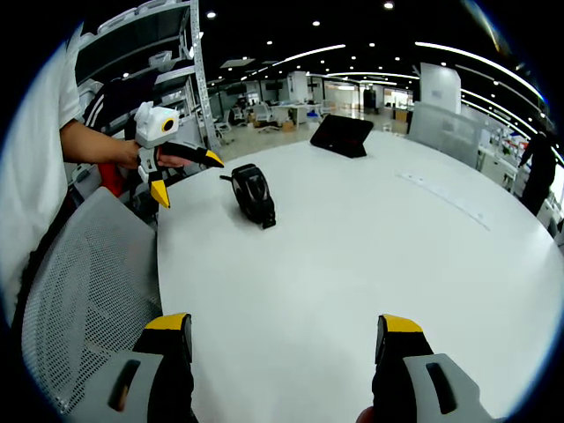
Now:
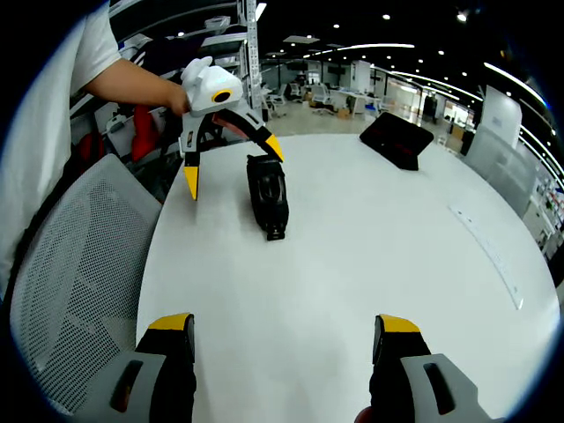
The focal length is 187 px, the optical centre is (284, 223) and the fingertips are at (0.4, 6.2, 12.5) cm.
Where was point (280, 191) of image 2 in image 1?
[265, 189]
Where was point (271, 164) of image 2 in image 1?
[252, 169]
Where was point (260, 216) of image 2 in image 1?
[252, 212]
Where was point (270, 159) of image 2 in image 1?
[248, 167]
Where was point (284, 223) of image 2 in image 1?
[273, 213]
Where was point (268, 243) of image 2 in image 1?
[264, 231]
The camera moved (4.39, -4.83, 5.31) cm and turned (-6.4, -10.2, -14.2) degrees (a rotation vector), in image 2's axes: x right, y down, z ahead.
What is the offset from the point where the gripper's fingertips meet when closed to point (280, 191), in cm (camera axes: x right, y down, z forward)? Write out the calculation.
Match in image 1: (265, 189)
Lens distortion: small
Without the rotation = (265, 189) rotated by (6.4, 10.2, 14.2) degrees = (310, 167)
Shift in x = 310 − 280 = 30 px
Pixels from centre = 310 − 284 = 26 px
Depth = (focal length × move right − pixels from centre × move ahead) / shift = (187 × 4.39 − 26 × 5.31) / 30 = (820.93 − 138.06) / 30 = 682.87 / 30 = 22.8 cm
Right of the camera = (x − centre x) × depth / focal length = (280 − 284) × 22.8 / 187 = -0.5 cm
Down from the camera = (y − centre y) × depth / focal length = (191 − 223) × 22.8 / 187 = -3.9 cm
From the fingertips = (right, down, depth) − fingertips = (-0.5, -3.9, 22.8) − (0.4, 6.2, 12.5) = (-0.9, -10.1, 10.3) cm
Between the fingers? no
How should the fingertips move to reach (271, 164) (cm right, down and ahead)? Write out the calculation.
Match in image 1: (252, 169)
Lens distortion: small
Without the rotation = (252, 169) rotated by (6.4, 10.2, 14.2) degrees = (302, 144)
Shift in x = 302 − 271 = 31 px
Pixels from centre = 302 − 284 = 18 px
Depth = (focal length × move right − pixels from centre × move ahead) / shift = (187 × 4.39 − 18 × 5.31) / 31 = (820.93 − 95.58) / 31 = 725.35 / 31 = 23.4 cm
Right of the camera ≈ -1.6 cm
Down from the camera ≈ -7.8 cm
From the fingertips = (right, down, depth) − fingertips = (-1.6, -7.8, 23.4) − (0.4, 6.2, 12.5) = (-2.0, -14.0, 10.9) cm
Between the fingers? no
